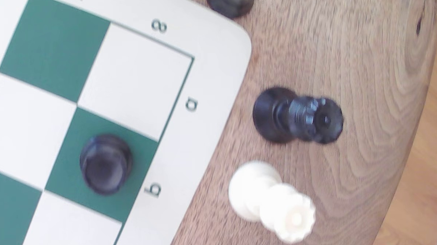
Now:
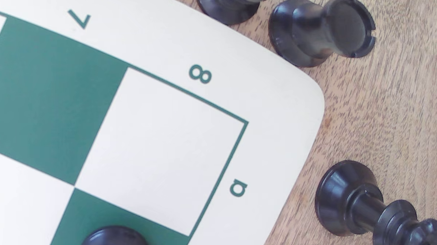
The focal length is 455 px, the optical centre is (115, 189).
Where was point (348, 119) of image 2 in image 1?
[272, 56]
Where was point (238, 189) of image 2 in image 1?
[191, 105]
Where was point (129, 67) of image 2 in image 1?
[111, 23]
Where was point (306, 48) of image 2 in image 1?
[230, 2]
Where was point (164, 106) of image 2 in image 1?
[135, 48]
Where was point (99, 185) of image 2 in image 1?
[93, 103]
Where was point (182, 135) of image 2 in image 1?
[149, 67]
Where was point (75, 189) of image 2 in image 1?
[77, 107]
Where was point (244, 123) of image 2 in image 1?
[191, 59]
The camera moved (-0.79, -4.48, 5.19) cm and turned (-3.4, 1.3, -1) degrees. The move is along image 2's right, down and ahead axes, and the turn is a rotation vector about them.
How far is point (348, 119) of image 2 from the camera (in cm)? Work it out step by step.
In image 1: (272, 56)
Lens distortion: too large to triangulate
Depth by eye ≈ 12.3 cm
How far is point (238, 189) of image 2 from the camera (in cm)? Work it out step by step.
In image 1: (191, 105)
Lens distortion: small
Corrected for the turn = (191, 105) rotated by (3.4, -1.3, 1) degrees = (183, 78)
Parallax in y = 78 - 189 = -111 px
Pixels from centre = 78 - 189 = -111 px
Depth = (focal length × move down - pixels from centre × move ahead) / parallax = (455 × (-4.48) - (-111) × 5.19) / (-111) = (-2038.4 - (-576.09)) / (-111) = -1462.31 / (-111) = 13.2 cm
